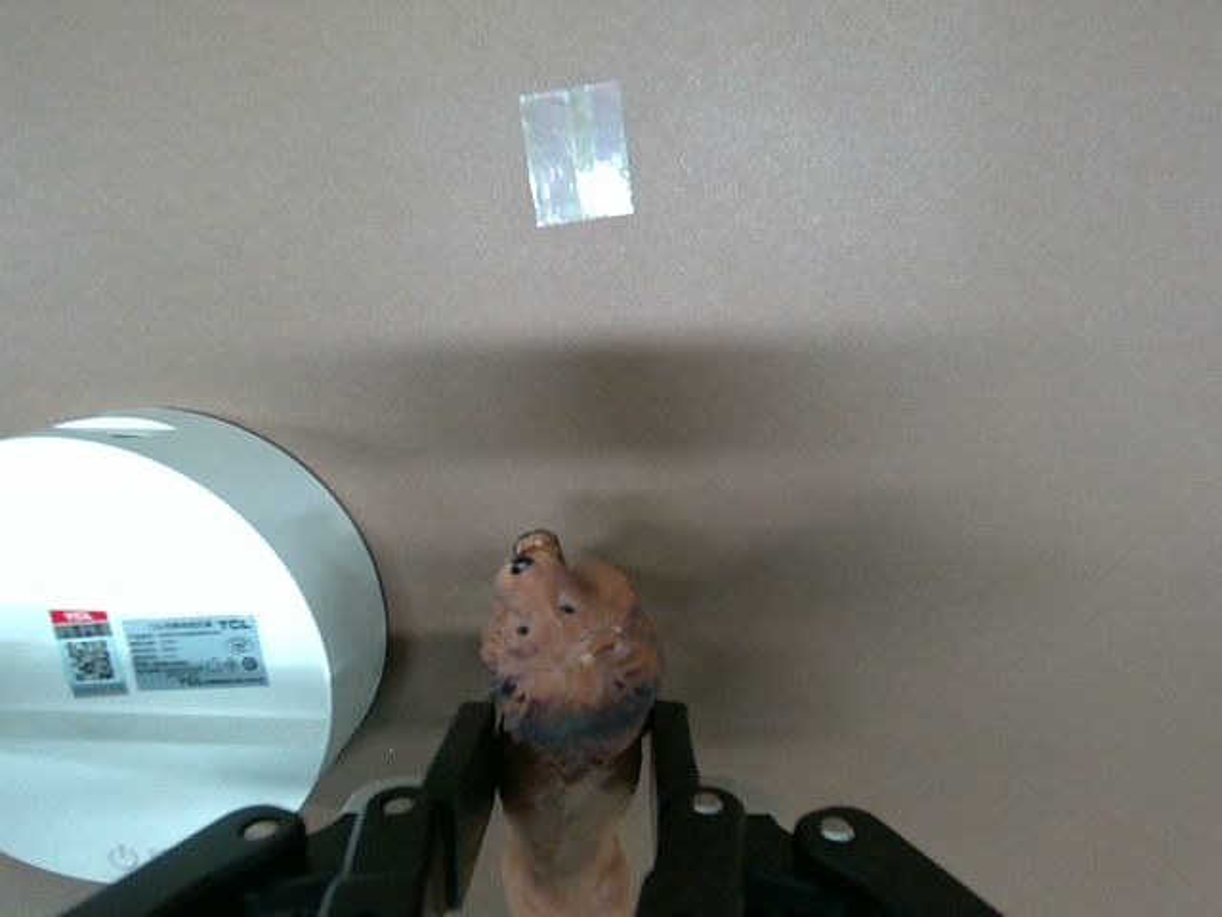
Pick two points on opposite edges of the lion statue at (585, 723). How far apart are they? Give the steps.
True size ≈ 2.6 cm
Opposite edges: (499, 723), (644, 723)
Size in the image = 644 − 499 = 145 px
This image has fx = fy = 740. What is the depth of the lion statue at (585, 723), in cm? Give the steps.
Distance = focal length × true size / size in the image = 740 × 2.6 / 145 = 13.3 cm
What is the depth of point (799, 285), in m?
0.178
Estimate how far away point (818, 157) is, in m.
0.171
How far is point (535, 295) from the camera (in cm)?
18.2
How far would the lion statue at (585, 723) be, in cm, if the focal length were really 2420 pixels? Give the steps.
Distance = focal length × true size / size in the image = 2420 × 2.6 / 145 = 43.4 cm
